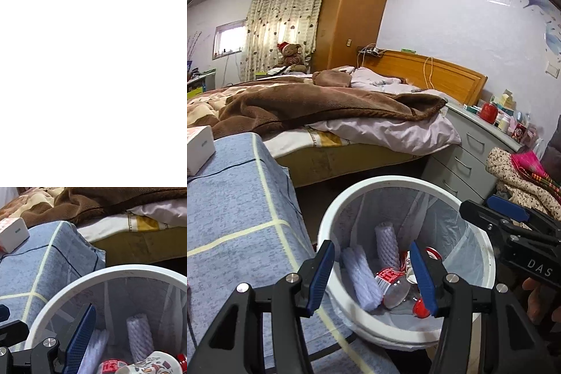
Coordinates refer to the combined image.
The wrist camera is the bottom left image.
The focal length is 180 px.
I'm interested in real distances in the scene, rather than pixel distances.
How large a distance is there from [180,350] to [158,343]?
0.041 m

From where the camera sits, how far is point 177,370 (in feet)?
0.623

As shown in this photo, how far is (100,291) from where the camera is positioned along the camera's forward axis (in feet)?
0.913

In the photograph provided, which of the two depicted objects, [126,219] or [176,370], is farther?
[126,219]

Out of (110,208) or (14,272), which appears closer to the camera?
(14,272)

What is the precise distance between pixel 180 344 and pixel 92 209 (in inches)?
23.19

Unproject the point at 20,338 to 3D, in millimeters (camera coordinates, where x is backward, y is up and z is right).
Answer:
(-141, -49, -65)

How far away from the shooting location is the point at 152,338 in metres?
0.285

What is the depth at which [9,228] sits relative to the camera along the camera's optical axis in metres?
0.443

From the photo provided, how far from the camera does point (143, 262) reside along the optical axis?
25.95 inches

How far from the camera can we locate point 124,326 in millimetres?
307

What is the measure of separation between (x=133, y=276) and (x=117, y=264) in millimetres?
430

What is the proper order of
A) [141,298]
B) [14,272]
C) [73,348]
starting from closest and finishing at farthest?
[73,348], [141,298], [14,272]

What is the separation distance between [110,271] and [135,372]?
0.146 metres

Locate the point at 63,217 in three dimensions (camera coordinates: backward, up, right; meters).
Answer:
(-0.695, 0.248, -0.130)

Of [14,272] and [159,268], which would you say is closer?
[159,268]

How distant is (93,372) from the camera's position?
0.239m

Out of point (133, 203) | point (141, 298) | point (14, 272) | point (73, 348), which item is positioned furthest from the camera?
point (133, 203)

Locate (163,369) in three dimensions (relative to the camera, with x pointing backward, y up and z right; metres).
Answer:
(-0.194, -0.114, 0.080)

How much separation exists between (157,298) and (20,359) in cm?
21.7

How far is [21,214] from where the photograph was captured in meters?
0.811

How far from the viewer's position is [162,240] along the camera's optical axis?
59.1cm

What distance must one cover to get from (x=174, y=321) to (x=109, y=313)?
4.29 inches
